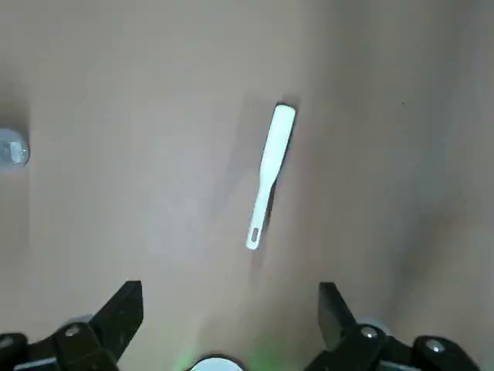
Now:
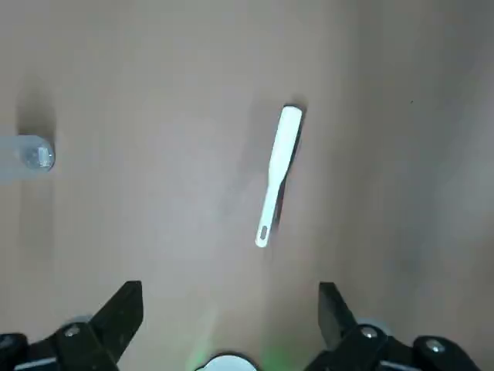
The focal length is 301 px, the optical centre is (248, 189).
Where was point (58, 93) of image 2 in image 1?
[32, 84]
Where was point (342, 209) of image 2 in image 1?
[332, 211]
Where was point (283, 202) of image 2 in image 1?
[274, 203]
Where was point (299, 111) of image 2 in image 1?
[293, 110]
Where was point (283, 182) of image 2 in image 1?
[275, 183]
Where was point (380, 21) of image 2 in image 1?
[375, 21]
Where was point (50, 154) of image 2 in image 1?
[24, 150]
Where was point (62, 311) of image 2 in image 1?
[39, 318]
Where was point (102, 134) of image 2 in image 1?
[82, 131]
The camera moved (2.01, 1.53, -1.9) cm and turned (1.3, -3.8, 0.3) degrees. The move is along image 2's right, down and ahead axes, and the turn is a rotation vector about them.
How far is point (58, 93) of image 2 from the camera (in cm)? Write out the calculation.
Same point in image 1: (32, 84)
Lens distortion: small
With the camera's turn undone = (32, 84) rotated by (-1.3, 3.8, -0.3) degrees = (62, 97)
Parallax in x = 62 - 58 = 4 px, too small to triangulate
Estimated depth: about 64.1 cm
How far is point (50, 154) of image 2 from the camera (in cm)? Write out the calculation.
Same point in image 1: (24, 150)
Lens distortion: small
With the camera's turn undone = (24, 150) rotated by (-1.3, 3.8, -0.3) degrees = (54, 160)
Parallax in y = 160 - 154 = 6 px, too small to triangulate
Estimated depth: about 65.9 cm
